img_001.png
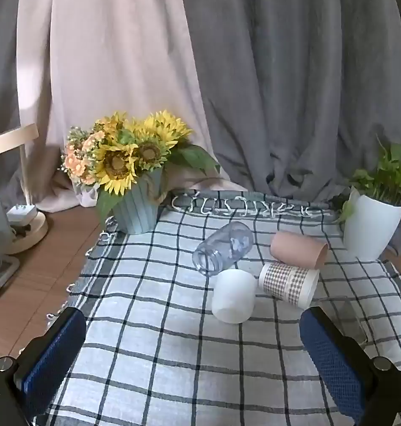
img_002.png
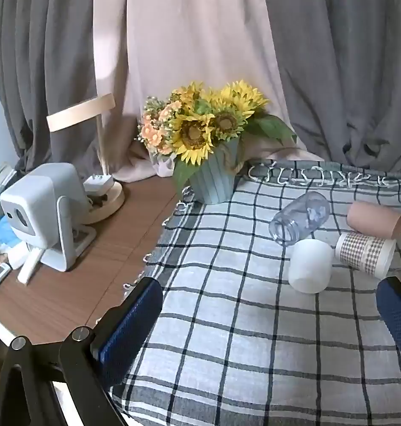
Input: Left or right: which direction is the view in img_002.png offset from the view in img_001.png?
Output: left
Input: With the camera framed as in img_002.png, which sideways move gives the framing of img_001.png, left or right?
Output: right
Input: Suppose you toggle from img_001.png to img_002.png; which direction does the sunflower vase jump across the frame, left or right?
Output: right
